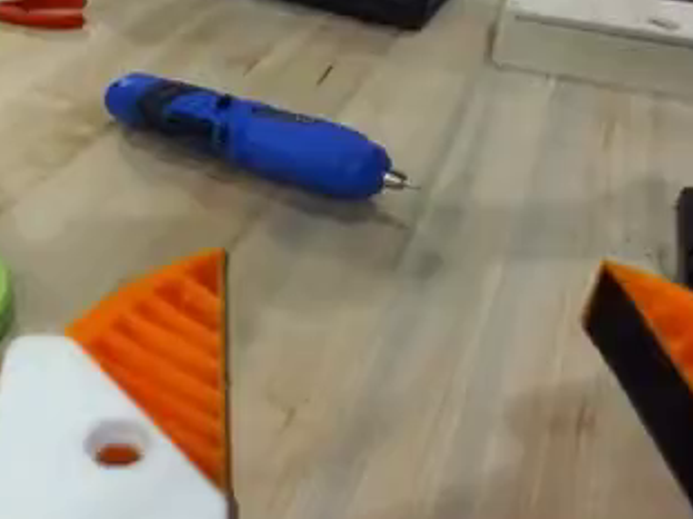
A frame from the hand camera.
Q1. So how far away from us is pixel column 317, row 163 in this picture? Answer in millimetres. Tell me briefly.
A1. Pixel column 317, row 163 appears at a camera distance of 507 mm.

Q2. So how far away from us is pixel column 656, row 431 in this picture? Answer in millimetres. Tell me briefly.
A2. Pixel column 656, row 431 appears at a camera distance of 185 mm.

Q3. So how far away from us is pixel column 404, row 248 in this picture? Answer in millimetres. Tell me briefly.
A3. Pixel column 404, row 248 appears at a camera distance of 503 mm.

Q4. So how far away from us is pixel column 442, row 243 in this picture? Answer in millimetres. Tell me briefly.
A4. Pixel column 442, row 243 appears at a camera distance of 514 mm.

